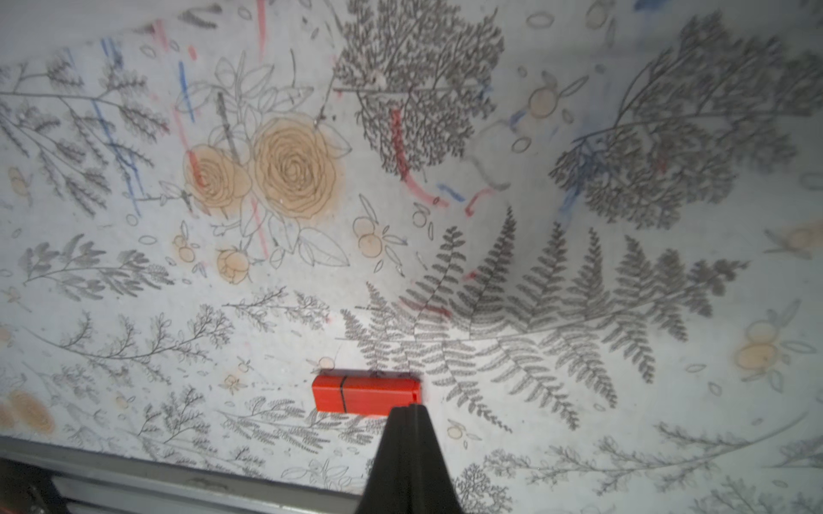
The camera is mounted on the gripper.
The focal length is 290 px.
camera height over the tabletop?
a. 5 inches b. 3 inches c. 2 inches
a
